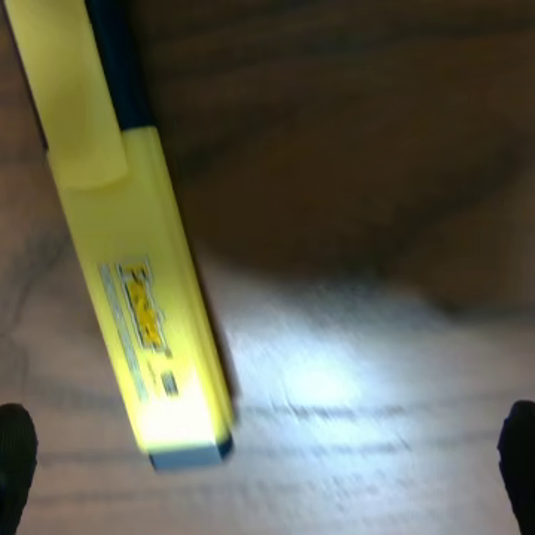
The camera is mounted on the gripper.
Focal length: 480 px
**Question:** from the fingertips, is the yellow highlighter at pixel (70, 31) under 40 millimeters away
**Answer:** no

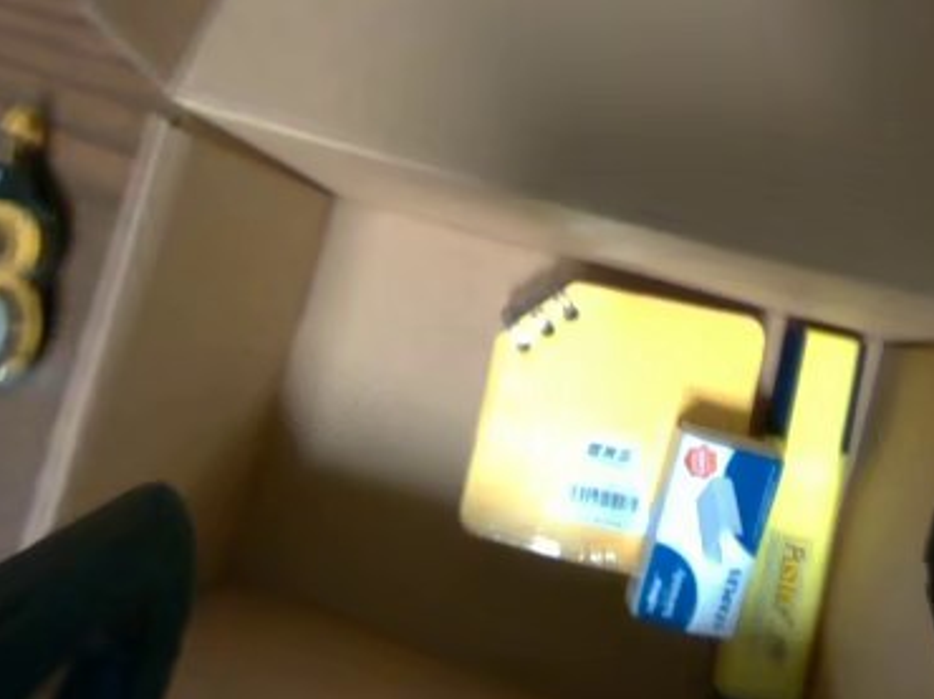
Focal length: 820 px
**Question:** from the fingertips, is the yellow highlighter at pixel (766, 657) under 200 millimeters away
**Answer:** yes

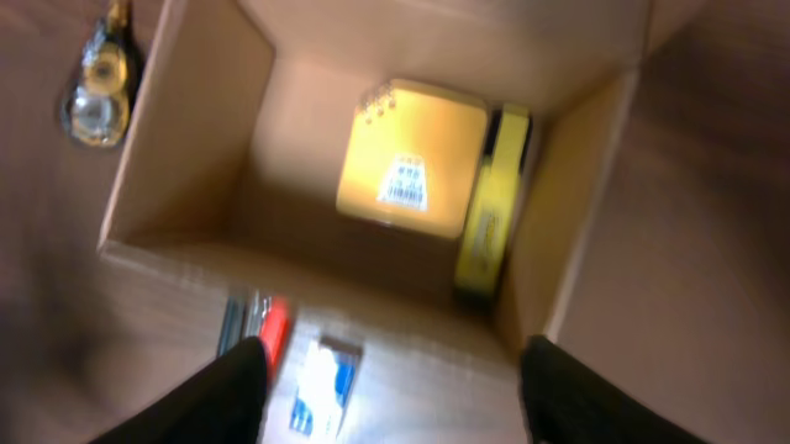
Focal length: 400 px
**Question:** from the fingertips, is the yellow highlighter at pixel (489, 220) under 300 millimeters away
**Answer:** yes

